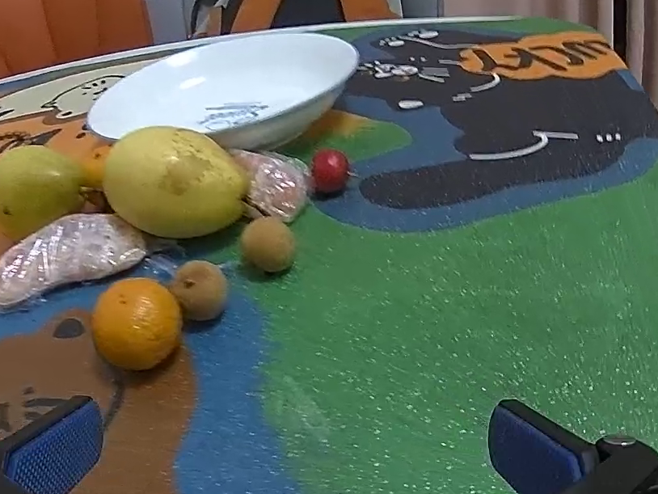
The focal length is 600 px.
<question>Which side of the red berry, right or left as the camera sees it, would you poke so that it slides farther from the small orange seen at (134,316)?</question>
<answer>left</answer>
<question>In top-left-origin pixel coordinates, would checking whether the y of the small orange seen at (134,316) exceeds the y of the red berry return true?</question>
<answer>yes</answer>
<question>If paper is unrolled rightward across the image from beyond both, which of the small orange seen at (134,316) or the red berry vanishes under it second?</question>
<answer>the red berry</answer>
